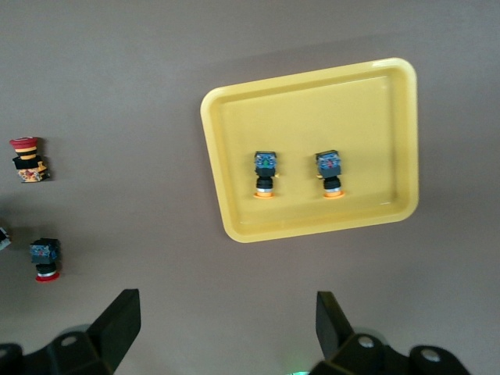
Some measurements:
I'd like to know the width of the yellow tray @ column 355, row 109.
Side to side, the width of the yellow tray @ column 355, row 109 is about 33.6 cm.
